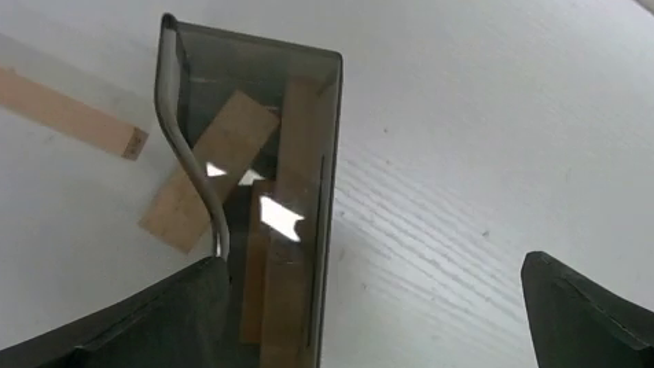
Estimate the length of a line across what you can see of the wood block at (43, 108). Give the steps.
Actual span ≈ 1.7 cm
Opposite edges: (37, 123), (52, 89)
Span in the image = √((52 - 37)² + (123 - 89)²) = 37 px
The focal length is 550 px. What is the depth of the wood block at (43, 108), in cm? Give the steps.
Distance from the camera = focal length · actual span / span in the image = 550 · 1.7 / 37 = 25.3 cm
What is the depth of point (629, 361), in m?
0.08
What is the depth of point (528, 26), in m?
0.29
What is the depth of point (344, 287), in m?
0.27
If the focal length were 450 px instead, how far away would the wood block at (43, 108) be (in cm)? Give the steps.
Distance from the camera = focal length · actual span / span in the image = 450 · 1.7 / 37 = 20.7 cm
